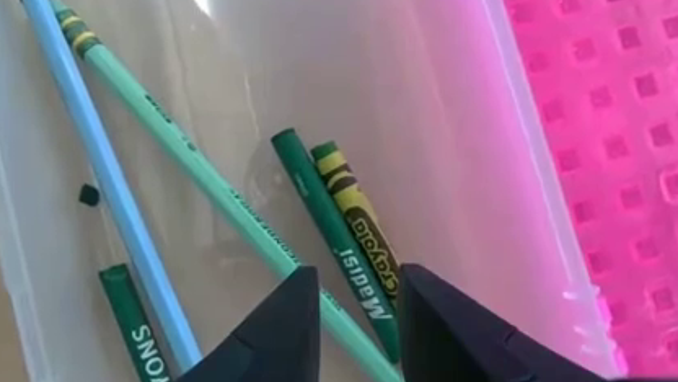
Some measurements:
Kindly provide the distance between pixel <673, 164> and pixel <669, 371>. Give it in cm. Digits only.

6.8

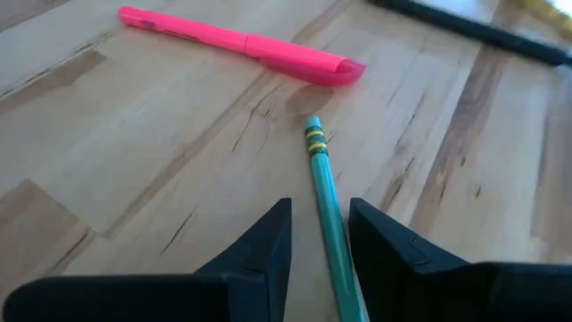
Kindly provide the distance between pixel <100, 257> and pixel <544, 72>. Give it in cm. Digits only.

22.2

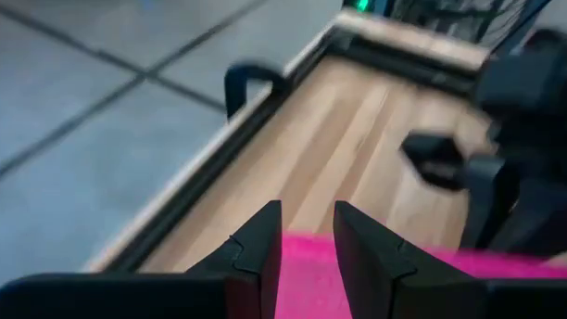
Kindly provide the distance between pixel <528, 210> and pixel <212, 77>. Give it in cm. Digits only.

197.9

